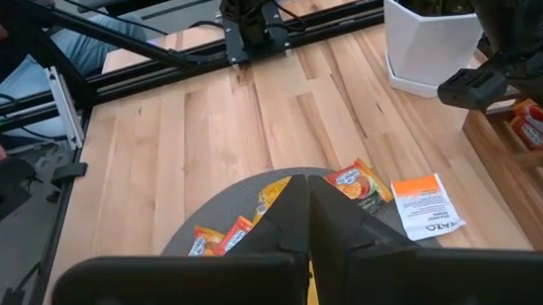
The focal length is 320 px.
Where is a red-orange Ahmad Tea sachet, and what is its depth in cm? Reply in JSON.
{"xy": [355, 180], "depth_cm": 42.6}
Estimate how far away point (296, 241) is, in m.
0.063
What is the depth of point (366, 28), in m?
0.634
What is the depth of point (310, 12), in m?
0.700
